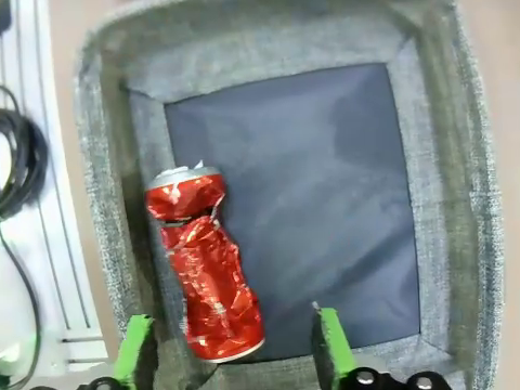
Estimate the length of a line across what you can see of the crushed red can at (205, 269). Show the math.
Real size ≈ 12.5 cm
Endpoints: (178, 168), (231, 360)
Size in pixels = √((231 − 178)² + (360 − 168)²) = 199 px
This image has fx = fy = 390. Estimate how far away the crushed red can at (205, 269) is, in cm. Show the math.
Depth = focal length × real size ÷ size in pixels = 390 × 12.5 ÷ 199 = 24.5 cm
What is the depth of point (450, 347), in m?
0.250
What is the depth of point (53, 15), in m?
0.286
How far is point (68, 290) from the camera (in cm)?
46.7
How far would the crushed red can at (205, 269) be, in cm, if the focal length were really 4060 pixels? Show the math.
Depth = focal length × real size ÷ size in pixels = 4060 × 12.5 ÷ 199 = 255.0 cm
